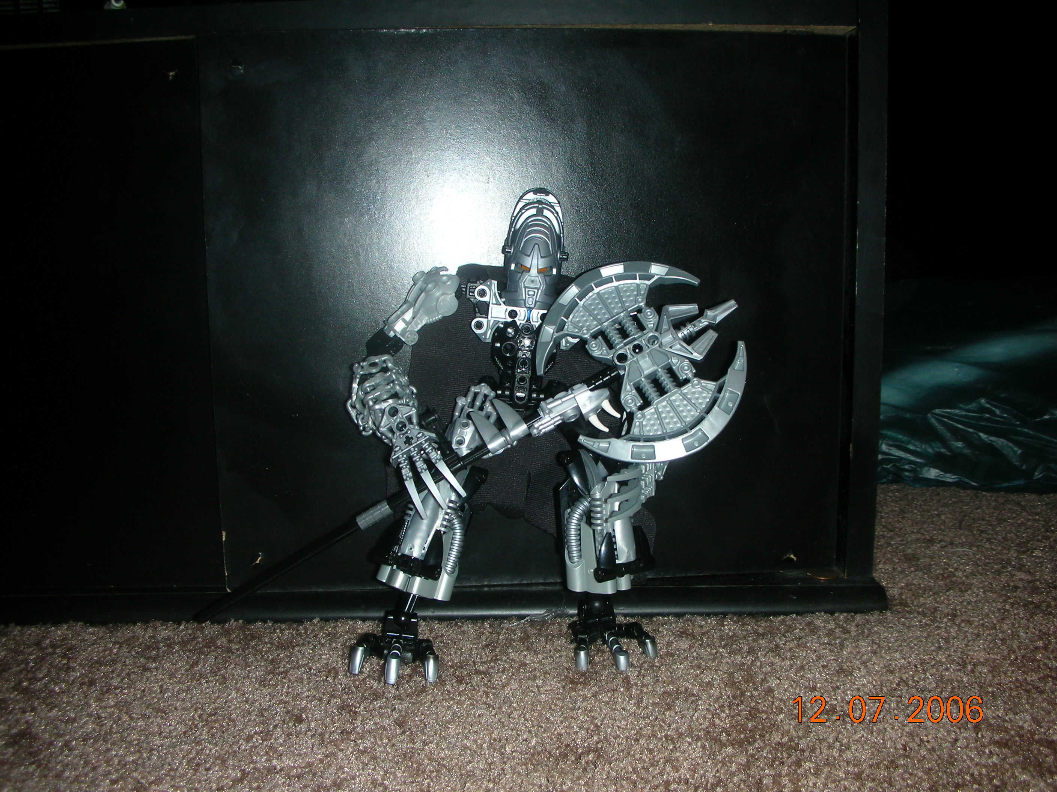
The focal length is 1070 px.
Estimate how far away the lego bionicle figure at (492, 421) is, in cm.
51.5
